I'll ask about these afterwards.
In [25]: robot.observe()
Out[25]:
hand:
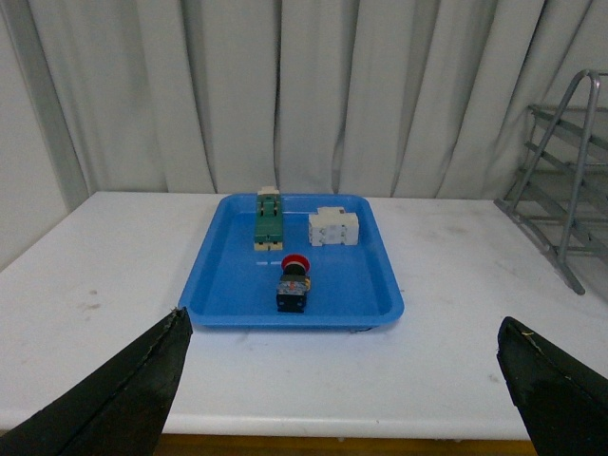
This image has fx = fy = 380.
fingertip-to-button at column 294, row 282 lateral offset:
Left 1.9 cm
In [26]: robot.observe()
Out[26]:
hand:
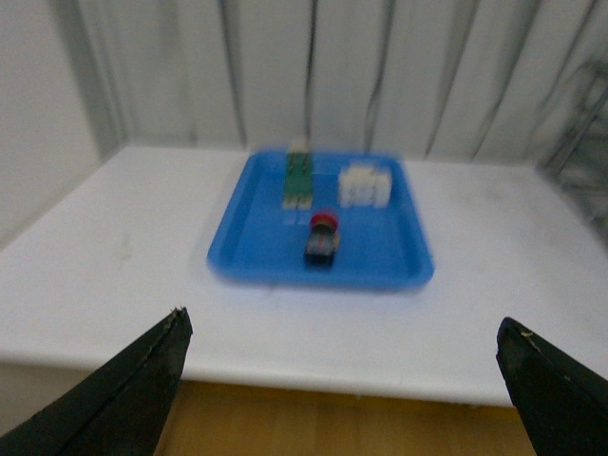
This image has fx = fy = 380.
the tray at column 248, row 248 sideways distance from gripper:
Left 8.0 cm
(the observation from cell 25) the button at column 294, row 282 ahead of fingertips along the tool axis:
30.1 cm
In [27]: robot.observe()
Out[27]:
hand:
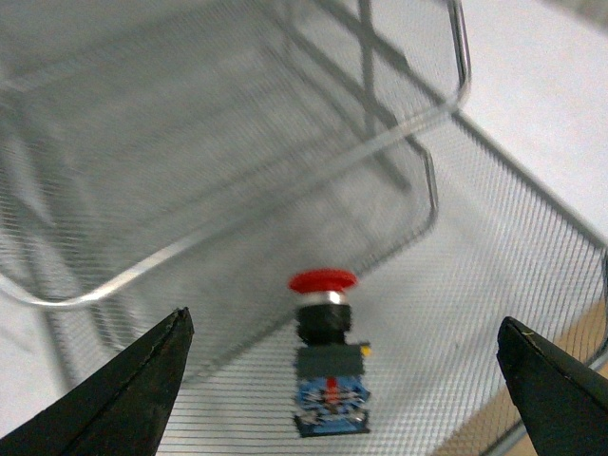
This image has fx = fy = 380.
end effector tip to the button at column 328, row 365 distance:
8.4 cm
